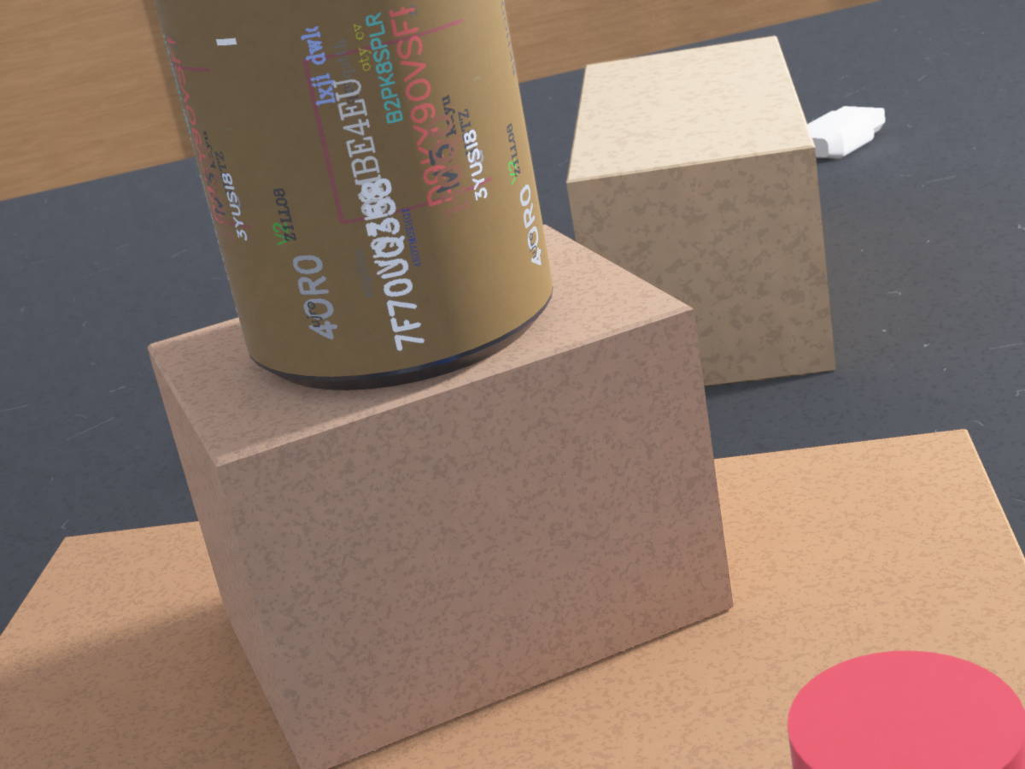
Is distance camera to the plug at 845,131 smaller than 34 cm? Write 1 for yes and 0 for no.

0

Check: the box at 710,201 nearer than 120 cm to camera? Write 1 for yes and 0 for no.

1

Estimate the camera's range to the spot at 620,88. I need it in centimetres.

about 62.5 cm

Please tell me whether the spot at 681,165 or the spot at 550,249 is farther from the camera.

the spot at 681,165

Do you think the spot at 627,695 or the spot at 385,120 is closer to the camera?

the spot at 385,120

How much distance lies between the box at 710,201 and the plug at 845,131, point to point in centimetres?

about 26.6 cm

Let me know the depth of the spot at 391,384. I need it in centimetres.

about 29.6 cm

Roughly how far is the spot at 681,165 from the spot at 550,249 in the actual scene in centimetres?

about 17.3 cm

